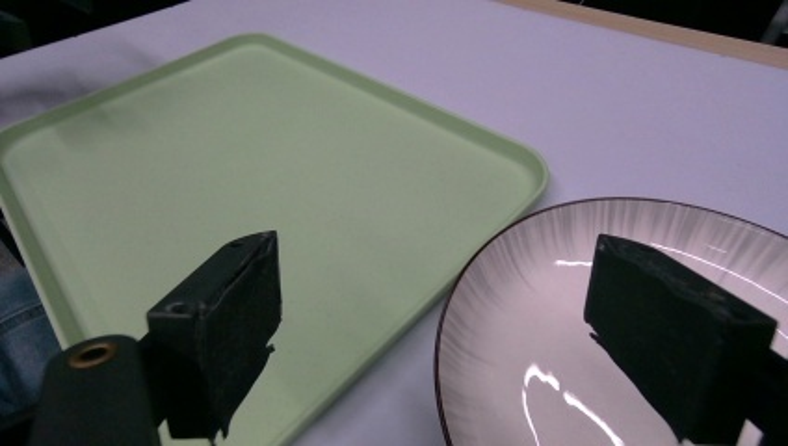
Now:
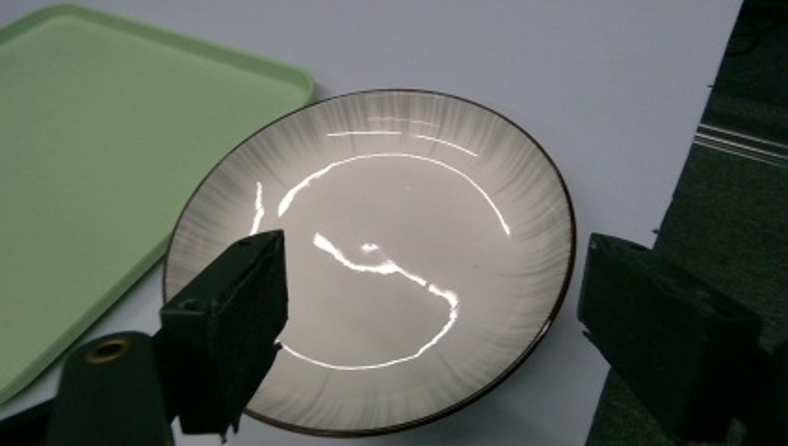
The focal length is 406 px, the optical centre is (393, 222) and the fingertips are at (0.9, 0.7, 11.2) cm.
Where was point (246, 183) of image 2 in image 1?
[494, 279]
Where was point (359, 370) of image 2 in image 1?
out of view
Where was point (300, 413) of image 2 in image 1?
out of view
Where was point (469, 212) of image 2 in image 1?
out of view
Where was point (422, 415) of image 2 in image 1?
out of view
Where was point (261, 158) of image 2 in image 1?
[512, 254]
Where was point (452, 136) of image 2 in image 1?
[753, 272]
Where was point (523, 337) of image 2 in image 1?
out of view
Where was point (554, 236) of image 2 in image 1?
out of view
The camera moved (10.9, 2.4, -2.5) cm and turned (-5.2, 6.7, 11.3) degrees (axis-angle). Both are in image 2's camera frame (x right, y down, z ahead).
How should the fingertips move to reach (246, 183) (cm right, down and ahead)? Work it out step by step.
In image 1: (494, 279)
Lens distortion: small
With the camera's turn undone = (494, 279) rotated by (5.2, -6.7, -11.3) degrees = (450, 225)
Parallax in x = 450 - 246 = 204 px
Pixels from centre = 450 - 393 = 57 px
Depth = (focal length × move right - pixels from centre × move ahead) / parallax = (406 × 10.9 - 57 × (-2.5)) / 204 = (4425.4 - (-142.5)) / 204 = 4567.9 / 204 = 22.4 cm
Right of the camera = (x - centre x) × depth / focal length = (246 - 393) × 22.4 / 406 = -8.1 cm
Down from the camera = (y - centre y) × depth / focal length = (183 - 222) × 22.4 / 406 = -2.2 cm
Offset = (right, down, depth) - fingertips = (-8.1, -2.2, 22.4) - (0.9, 0.7, 11.2) = (-9.0, -2.9, 11.2) cm
Between the fingers? no
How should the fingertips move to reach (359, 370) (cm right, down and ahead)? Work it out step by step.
In image 1: out of view, so can't triangulate
Depth by eye ≈ 16.9 cm
Right of the camera = (x - centre x) × depth / focal length = (359 - 393) × 16.9 / 406 = -1.4 cm
Down from the camera = (y - centre y) × depth / focal length = (370 - 222) × 16.9 / 406 = 6.2 cm
Offset = (right, down, depth) - fingertips = (-1.4, 6.2, 16.9) - (0.9, 0.7, 11.2) = (-2.3, 5.5, 5.7) cm
Between the fingers? no
